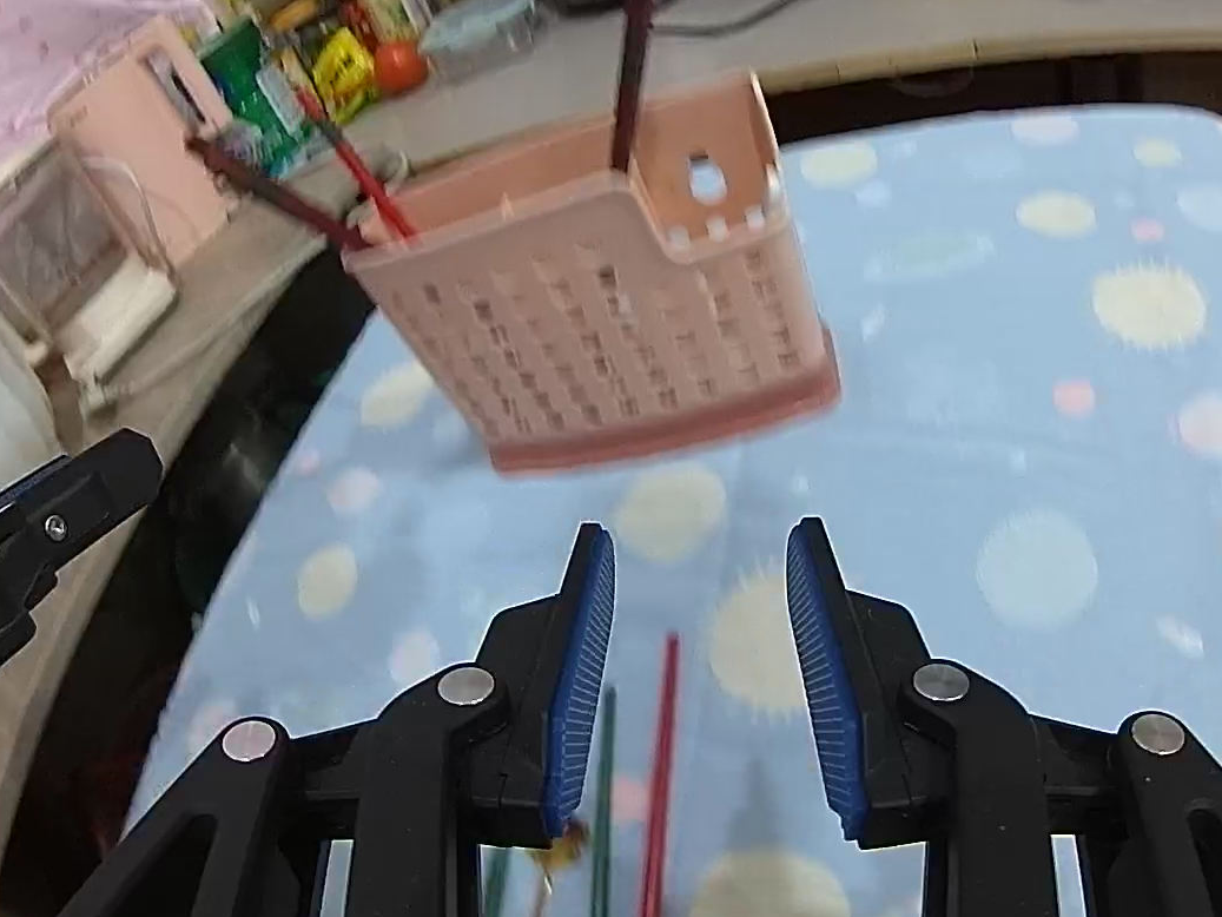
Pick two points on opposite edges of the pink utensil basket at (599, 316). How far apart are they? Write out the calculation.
Physical size ~ 15.9 cm
Opposite edges: (541, 133), (630, 457)
Size in the image = sqrt((630 - 541)**2 + (457 - 133)**2) = 336 px
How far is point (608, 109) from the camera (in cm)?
60.6
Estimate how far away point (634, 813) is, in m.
0.232
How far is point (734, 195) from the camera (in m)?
0.325
